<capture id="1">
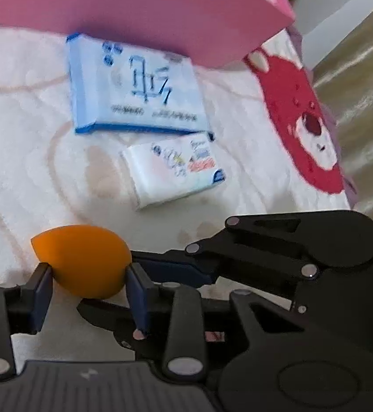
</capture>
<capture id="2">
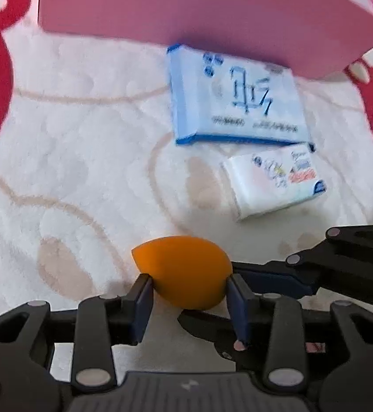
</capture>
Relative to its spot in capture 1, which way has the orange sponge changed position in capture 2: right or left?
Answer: Right.
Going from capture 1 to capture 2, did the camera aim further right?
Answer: No.
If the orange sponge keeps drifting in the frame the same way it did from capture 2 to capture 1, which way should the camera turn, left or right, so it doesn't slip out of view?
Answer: Left.
